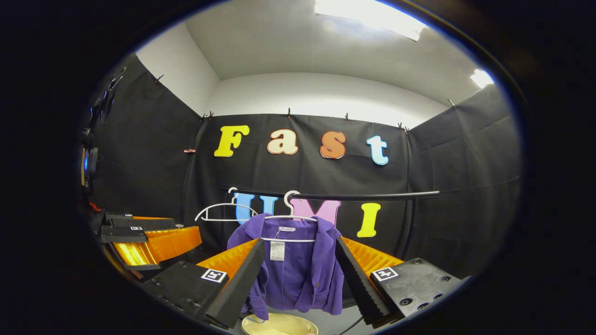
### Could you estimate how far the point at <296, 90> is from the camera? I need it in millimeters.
~1671 mm

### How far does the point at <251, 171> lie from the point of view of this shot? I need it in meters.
~1.025 m

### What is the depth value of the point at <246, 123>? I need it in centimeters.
~114.1 cm

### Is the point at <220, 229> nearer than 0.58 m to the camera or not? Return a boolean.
False

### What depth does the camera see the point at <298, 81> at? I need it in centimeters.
~172.9 cm

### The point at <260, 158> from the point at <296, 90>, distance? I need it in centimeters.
~127.3 cm

